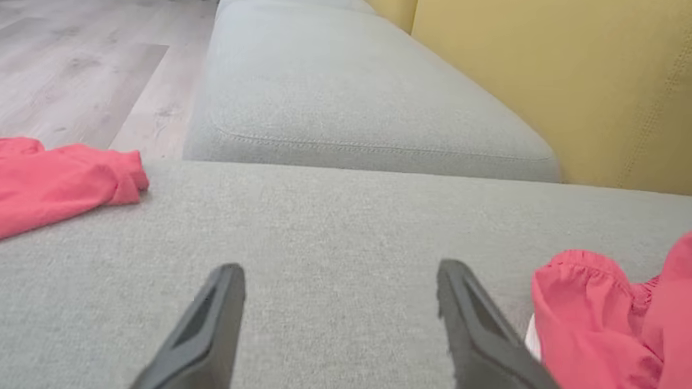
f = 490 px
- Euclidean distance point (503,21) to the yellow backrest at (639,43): 41.3cm
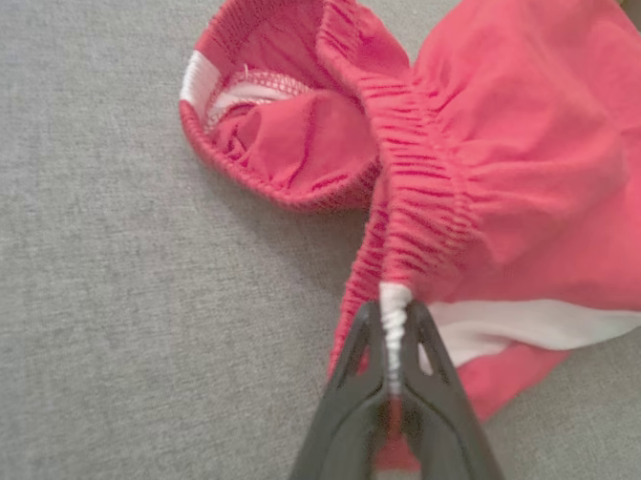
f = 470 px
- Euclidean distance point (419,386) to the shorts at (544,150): 7.4cm
